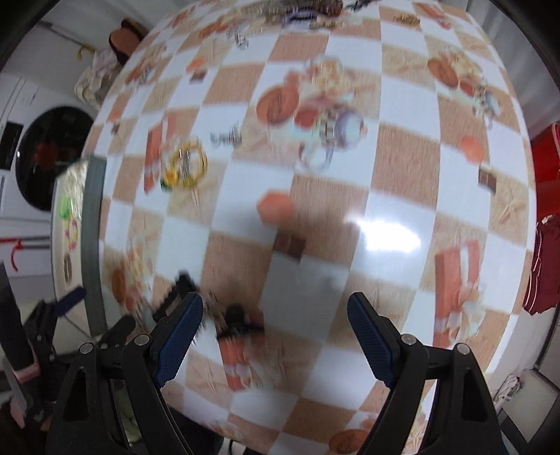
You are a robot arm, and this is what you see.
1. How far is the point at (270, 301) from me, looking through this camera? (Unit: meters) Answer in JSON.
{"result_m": 0.179}
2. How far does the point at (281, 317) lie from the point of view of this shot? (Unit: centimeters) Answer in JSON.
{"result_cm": 17.6}
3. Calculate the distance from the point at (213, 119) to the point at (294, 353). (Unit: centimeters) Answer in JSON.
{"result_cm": 24.7}
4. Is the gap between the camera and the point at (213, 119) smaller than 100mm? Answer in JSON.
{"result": false}
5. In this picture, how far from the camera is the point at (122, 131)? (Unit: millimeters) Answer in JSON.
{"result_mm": 250}
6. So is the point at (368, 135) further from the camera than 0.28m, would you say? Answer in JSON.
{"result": false}
